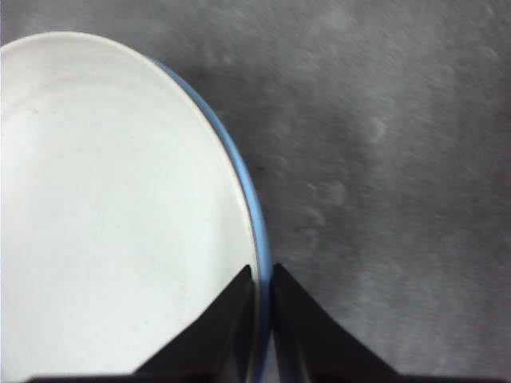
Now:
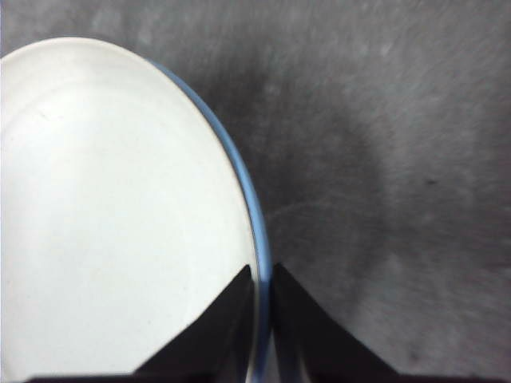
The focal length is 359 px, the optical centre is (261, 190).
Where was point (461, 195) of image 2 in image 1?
[281, 179]
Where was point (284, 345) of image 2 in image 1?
on the gripper
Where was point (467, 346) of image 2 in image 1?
hidden
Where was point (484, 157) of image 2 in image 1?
[297, 149]
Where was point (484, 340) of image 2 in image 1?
hidden
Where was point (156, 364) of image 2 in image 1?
on the gripper
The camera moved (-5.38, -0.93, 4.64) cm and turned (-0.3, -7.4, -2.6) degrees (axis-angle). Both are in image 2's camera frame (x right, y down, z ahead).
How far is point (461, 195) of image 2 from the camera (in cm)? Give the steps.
Match in image 1: (281, 179)
Lens distortion: small
Without the rotation = (281, 179) rotated by (0.3, 7.4, 2.6) degrees = (329, 179)
Shift in x = 329 − 461 = -132 px
Pixels from centre = 329 − 261 = 68 px
Depth = (focal length × move right − pixels from centre × move ahead) / shift = (359 × (-5.38) − 68 × 4.64) / (-132) = (-1931.42 − 315.52) / (-132) = -2246.94 / (-132) = 17.0 cm
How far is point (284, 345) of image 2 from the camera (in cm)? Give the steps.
Match in image 1: it moves with the camera, so can't triangulate
Depth ≈ 9.7 cm
